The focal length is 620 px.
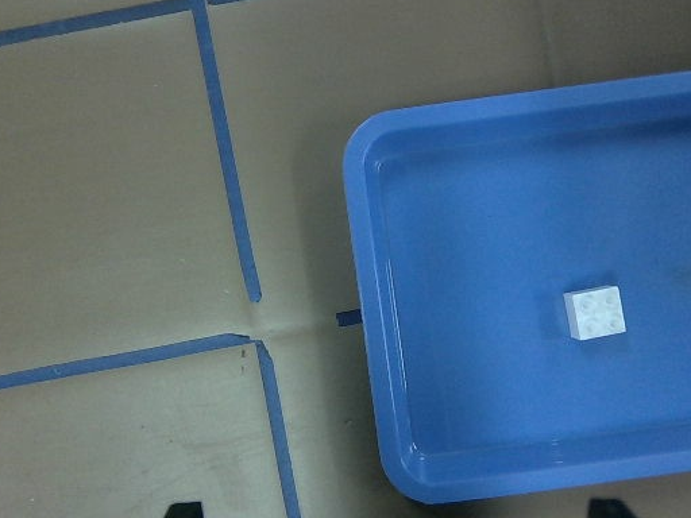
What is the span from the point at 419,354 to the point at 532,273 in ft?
0.327

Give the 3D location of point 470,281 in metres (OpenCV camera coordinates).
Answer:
(0.089, 0.016, 0.446)

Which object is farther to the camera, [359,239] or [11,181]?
[11,181]

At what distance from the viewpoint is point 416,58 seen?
44.7 cm

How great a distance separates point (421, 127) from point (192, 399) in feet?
0.824

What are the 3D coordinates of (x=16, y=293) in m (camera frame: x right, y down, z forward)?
(-0.237, 0.025, 0.451)

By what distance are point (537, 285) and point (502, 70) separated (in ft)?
0.507

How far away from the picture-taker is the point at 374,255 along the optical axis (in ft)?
1.364

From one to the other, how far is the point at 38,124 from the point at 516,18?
1.141 ft

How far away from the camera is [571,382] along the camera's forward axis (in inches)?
17.54

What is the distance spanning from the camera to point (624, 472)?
41.7 cm

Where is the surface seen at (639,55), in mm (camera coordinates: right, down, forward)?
(208, -144, 445)

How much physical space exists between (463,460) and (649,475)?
12.4 centimetres

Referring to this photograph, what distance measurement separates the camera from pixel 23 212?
1.480 feet

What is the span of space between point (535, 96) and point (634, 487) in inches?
11.36

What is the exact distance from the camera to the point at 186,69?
0.449 m

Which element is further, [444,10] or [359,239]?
[444,10]

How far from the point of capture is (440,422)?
447 millimetres

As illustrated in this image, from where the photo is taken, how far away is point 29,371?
1.482 ft

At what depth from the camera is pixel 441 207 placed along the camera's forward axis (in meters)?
0.446

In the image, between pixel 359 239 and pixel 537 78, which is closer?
pixel 359 239
